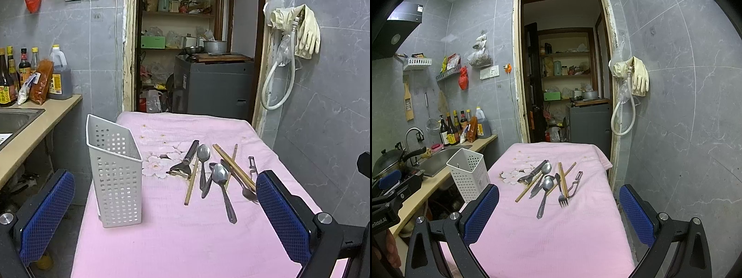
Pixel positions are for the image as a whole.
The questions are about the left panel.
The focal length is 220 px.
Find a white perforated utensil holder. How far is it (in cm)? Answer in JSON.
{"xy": [118, 174], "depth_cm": 29.3}
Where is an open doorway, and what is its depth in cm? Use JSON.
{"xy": [197, 4], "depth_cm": 210.9}
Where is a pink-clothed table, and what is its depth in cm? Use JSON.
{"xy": [180, 253], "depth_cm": 28.5}
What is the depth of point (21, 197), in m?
0.763
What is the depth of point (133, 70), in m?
1.038
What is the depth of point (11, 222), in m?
0.061
